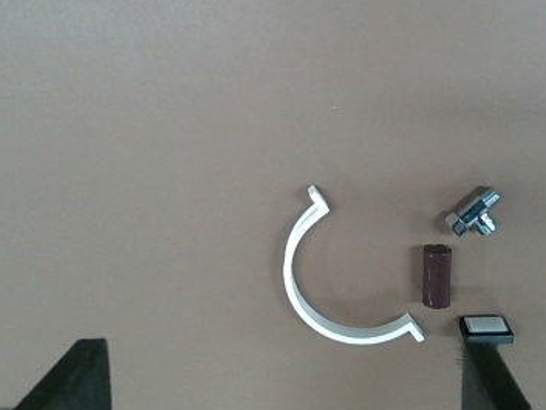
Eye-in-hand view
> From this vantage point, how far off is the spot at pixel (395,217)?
That's 623 mm.
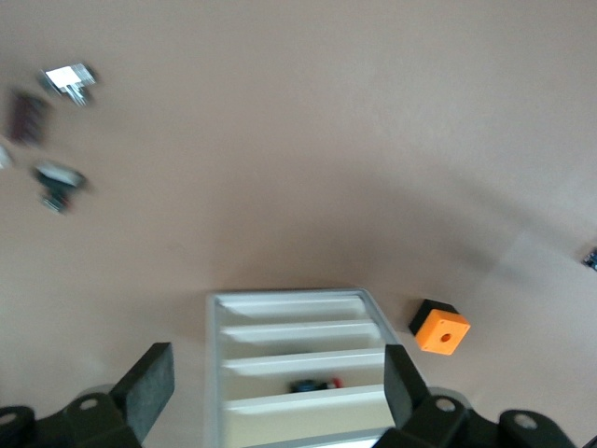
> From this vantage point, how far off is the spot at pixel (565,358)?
That's 888 mm.
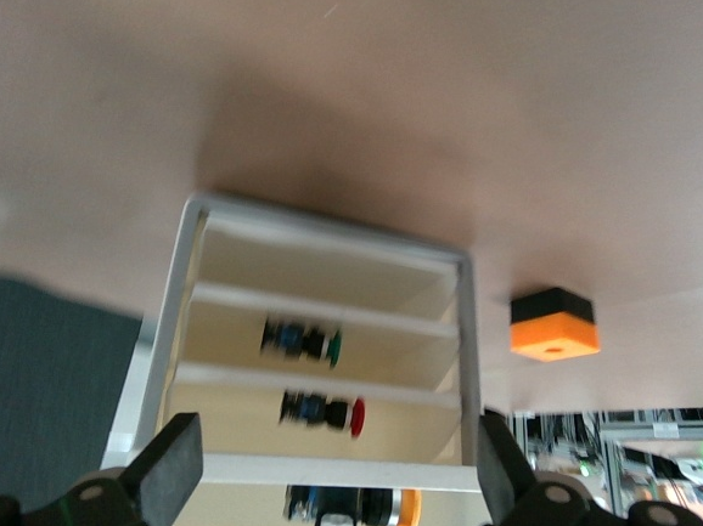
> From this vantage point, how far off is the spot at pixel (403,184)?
That's 389 mm.
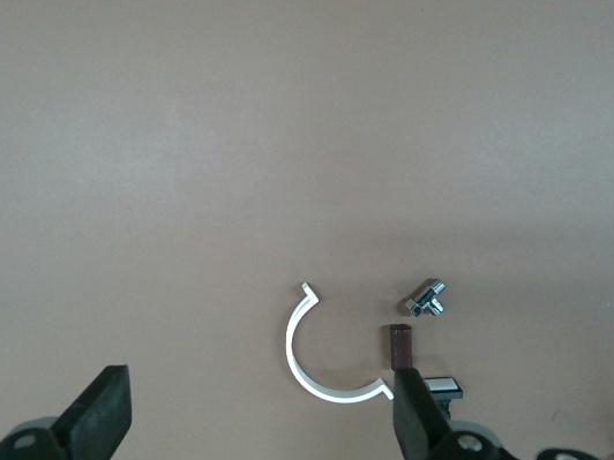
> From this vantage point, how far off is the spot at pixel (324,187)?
That's 614 mm.
